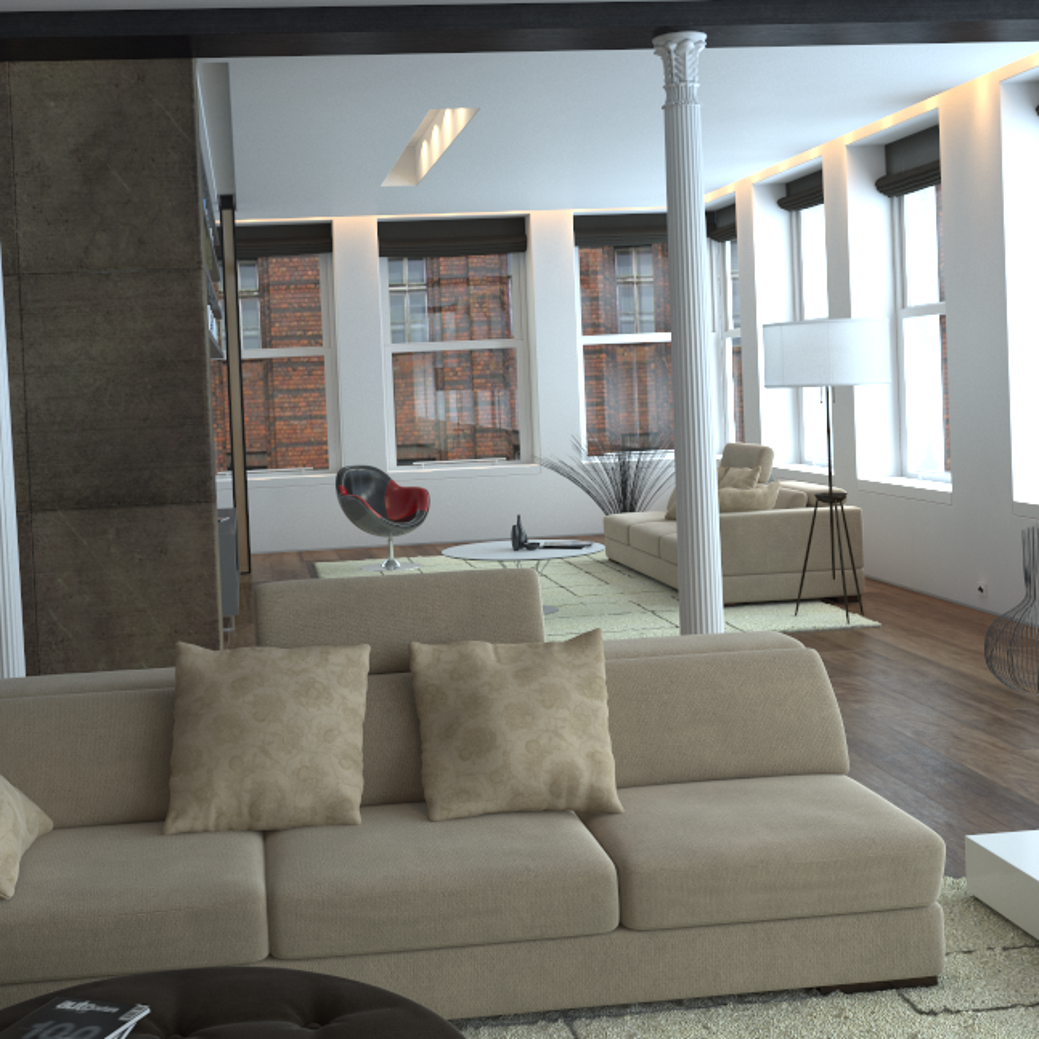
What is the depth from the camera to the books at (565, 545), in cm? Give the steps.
Edge pixels: (540, 545), (598, 545)
Actual size across the line of sight: about 36.5 cm
Apparent size = 598 - 540 = 58 px
Focal length: about 1420 px
Depth = focal length * actual size / apparent size = 1420 * 36.5 / 58 = 893.6 cm
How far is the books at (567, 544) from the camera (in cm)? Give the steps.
Edge pixels: (540, 544), (594, 545)
Actual size across the line of sight: about 33.9 cm
Apparent size = sqrt((594 - 540)^2 + (545 - 544)^2) = 54 px
Depth = focal length * actual size / apparent size = 1420 * 33.9 / 54 = 891.4 cm
